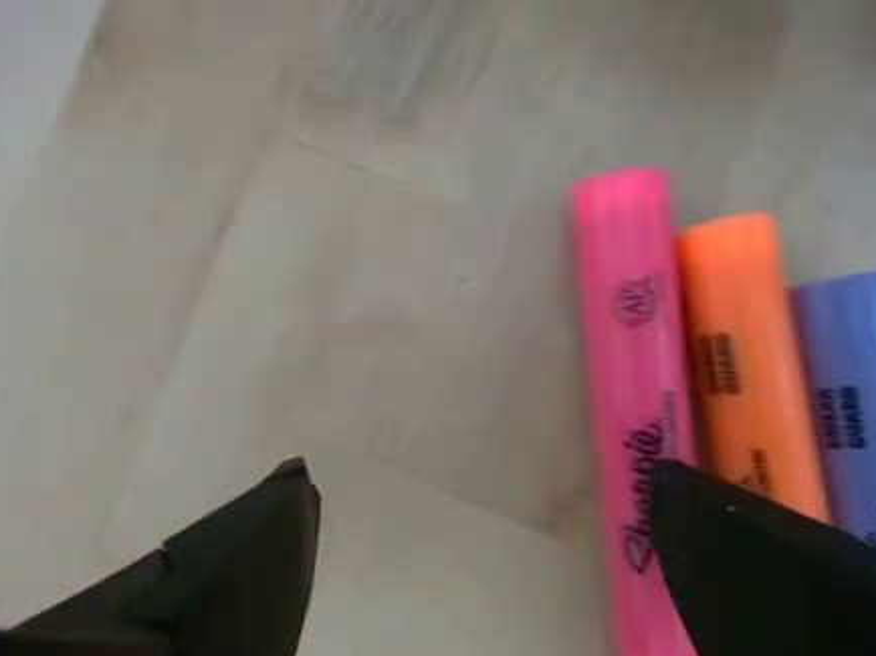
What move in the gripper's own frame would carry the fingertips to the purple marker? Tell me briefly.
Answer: 2.7 inches right, 0.5 inches up and 0.4 inches forward to reach the purple marker.
